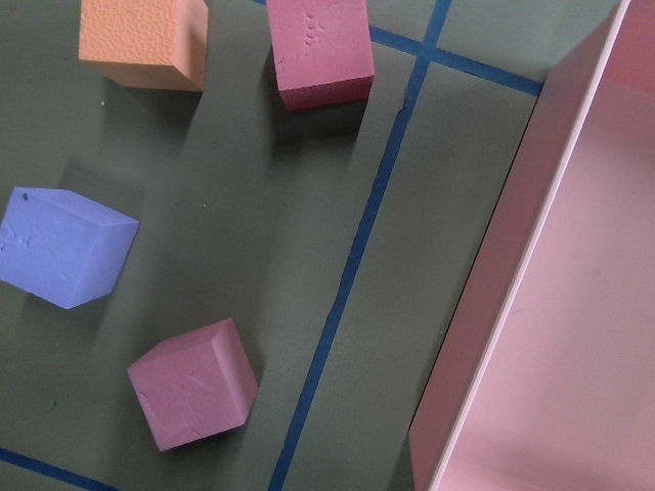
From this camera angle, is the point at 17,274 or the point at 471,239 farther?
the point at 471,239

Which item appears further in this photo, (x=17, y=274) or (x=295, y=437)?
(x=295, y=437)

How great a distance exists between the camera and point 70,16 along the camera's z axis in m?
0.344

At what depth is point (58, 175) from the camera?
353 mm

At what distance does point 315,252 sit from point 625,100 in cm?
24.8

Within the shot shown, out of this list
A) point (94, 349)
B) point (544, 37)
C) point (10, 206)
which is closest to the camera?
point (10, 206)

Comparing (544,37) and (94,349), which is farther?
(94,349)

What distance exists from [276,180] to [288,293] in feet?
0.277

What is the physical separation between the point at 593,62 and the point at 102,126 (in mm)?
322

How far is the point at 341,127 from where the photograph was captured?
0.345 metres

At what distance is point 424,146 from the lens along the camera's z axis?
13.58 inches

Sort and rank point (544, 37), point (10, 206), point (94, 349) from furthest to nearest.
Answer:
point (94, 349) > point (544, 37) > point (10, 206)

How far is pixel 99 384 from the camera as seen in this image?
1.196ft

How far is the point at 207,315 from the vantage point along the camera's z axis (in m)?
0.359

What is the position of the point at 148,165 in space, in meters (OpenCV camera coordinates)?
(-0.133, -0.058, 0.351)

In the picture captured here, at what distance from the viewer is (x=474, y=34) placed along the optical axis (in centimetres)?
33.8

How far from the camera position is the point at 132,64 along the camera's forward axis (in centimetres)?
29.1

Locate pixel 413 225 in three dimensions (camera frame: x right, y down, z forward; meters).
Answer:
(0.063, -0.014, 0.350)

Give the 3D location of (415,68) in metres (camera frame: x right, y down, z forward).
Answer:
(0.062, -0.127, 0.341)

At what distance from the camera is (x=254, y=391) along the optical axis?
1.136 ft

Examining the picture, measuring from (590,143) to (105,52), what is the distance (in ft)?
1.087

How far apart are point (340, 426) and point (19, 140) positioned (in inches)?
12.71

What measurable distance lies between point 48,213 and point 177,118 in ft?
0.362
